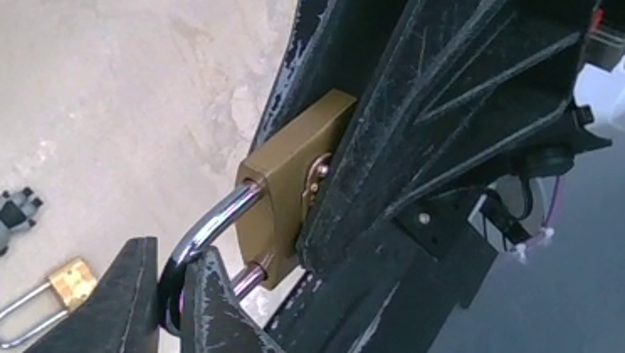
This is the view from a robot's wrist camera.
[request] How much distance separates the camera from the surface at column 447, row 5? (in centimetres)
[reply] About 14.2 centimetres
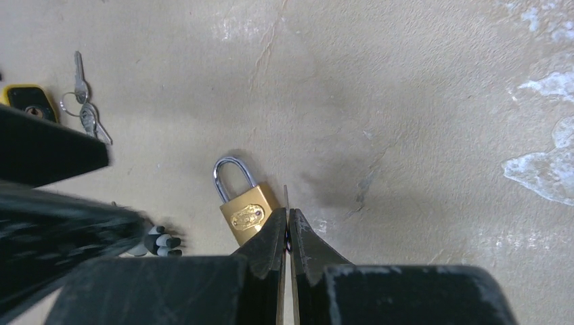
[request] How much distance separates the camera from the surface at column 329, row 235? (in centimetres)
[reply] About 17.4 centimetres
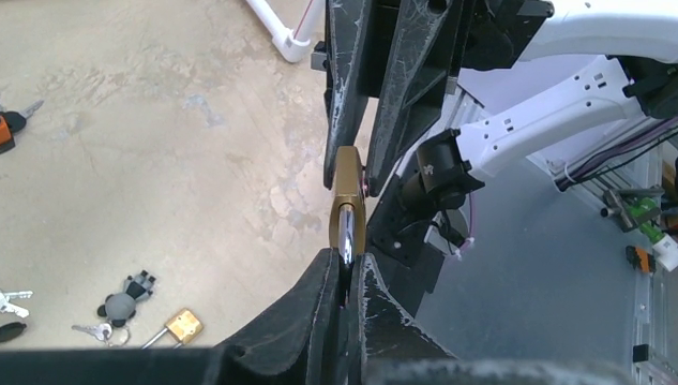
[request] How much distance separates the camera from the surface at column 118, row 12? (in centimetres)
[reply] About 62.7 centimetres
